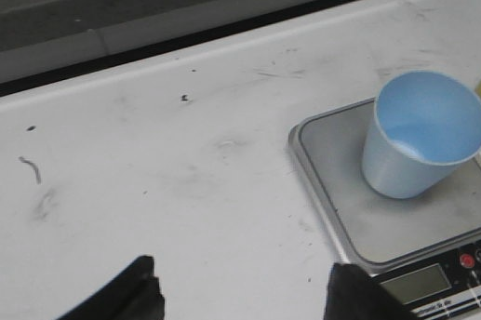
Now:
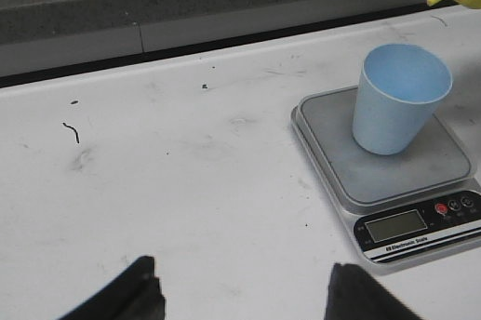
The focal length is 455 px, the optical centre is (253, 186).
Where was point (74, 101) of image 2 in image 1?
[31, 127]
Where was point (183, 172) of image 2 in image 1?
[163, 218]
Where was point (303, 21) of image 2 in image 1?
[301, 2]
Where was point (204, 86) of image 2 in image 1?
[183, 97]
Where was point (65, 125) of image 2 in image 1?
[22, 159]
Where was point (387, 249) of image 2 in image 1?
hidden
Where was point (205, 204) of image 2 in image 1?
[189, 259]
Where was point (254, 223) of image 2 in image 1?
[247, 283]
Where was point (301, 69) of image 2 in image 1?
[300, 67]
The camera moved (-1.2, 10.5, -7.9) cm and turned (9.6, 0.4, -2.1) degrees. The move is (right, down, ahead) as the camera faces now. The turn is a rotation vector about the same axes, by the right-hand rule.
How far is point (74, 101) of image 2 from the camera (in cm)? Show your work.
Match in image 1: (31, 127)
Lens distortion: small
With the camera's turn undone = (31, 127) rotated by (-9.6, -0.4, 2.1) degrees = (30, 195)
Parallax in y = 195 - 101 = 94 px
Pixels from centre = 195 - 186 = 9 px
Depth = (focal length × move down - pixels from centre × move ahead) / parallax = (455 × 10.5 - 9 × (-7.9)) / 94 = (4777.5 - (-71.1)) / 94 = 4848.6 / 94 = 51.6 cm
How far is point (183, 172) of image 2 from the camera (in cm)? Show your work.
Match in image 1: (163, 218)
Lens distortion: small
With the camera's turn undone = (163, 218) rotated by (-9.6, -0.4, 2.1) degrees = (155, 293)
Parallax in y = 293 - 172 = 121 px
Pixels from centre = 293 - 186 = 107 px
Depth = (focal length × move down - pixels from centre × move ahead) / parallax = (455 × 10.5 - 107 × (-7.9)) / 121 = (4777.5 - (-845.3)) / 121 = 5622.8 / 121 = 46.5 cm
